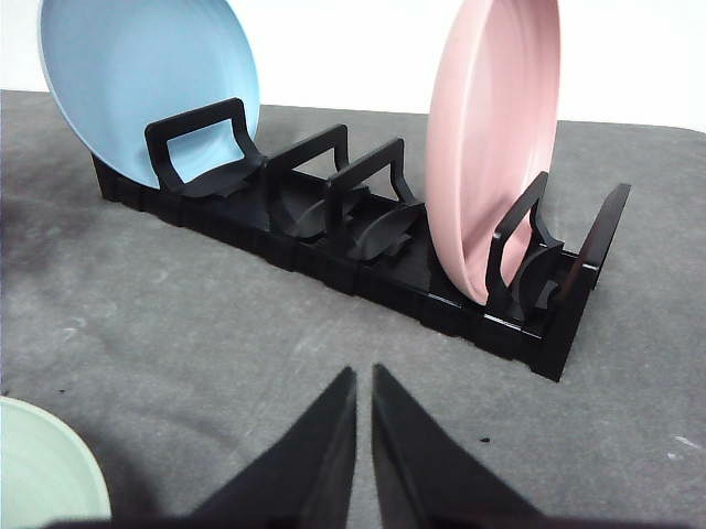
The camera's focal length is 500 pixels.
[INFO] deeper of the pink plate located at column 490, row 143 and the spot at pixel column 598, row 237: the pink plate located at column 490, row 143
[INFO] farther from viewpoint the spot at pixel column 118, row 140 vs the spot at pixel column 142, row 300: the spot at pixel column 118, row 140
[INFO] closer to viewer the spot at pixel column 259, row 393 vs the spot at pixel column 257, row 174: the spot at pixel column 259, row 393
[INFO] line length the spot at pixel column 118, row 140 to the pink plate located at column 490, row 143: 28.9 cm
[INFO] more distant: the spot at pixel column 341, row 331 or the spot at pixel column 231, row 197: the spot at pixel column 231, row 197
